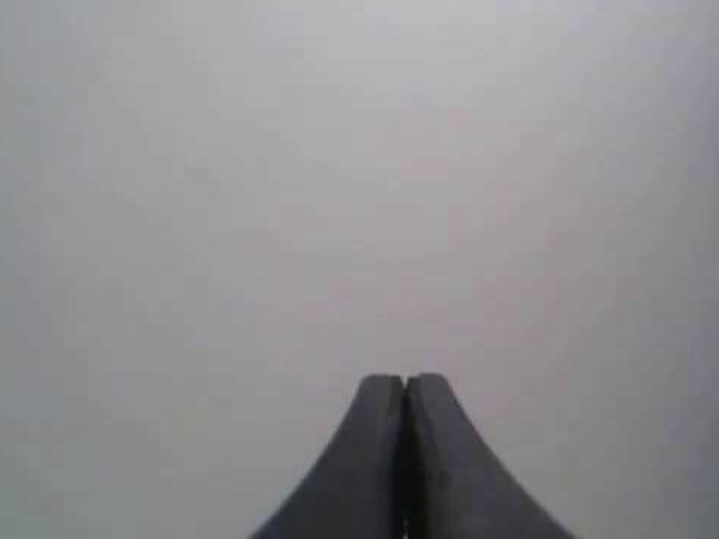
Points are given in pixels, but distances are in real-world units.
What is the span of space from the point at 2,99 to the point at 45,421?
22.6cm

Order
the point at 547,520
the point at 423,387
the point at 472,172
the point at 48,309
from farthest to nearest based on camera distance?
the point at 472,172 > the point at 48,309 > the point at 423,387 > the point at 547,520

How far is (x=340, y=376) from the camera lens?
1.852ft

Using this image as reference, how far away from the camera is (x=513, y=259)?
0.580 m

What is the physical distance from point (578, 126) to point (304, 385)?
297 mm

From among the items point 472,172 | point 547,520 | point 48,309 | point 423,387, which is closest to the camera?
point 547,520

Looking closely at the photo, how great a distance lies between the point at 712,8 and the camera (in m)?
0.592

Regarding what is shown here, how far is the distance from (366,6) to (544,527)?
0.528 meters

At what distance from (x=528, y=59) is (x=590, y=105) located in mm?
64

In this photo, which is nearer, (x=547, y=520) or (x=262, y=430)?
(x=547, y=520)

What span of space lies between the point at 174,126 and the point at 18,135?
0.104 m

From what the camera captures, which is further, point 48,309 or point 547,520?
point 48,309

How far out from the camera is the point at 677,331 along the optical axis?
60.2 centimetres

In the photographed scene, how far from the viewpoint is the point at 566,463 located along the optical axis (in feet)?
1.943

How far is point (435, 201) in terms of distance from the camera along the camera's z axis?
1.866 ft

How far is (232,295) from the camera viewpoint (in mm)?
551

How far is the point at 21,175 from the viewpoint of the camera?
0.527 metres

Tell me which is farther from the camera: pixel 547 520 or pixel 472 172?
pixel 472 172

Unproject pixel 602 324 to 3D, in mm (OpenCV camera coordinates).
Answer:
(197, 44, 593)

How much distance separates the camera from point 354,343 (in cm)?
56.5

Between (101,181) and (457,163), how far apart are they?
263mm

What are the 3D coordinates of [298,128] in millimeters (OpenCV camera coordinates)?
(-46, -106, 551)

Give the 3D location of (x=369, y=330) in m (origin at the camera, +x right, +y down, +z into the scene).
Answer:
(0.008, 0.046, 0.566)
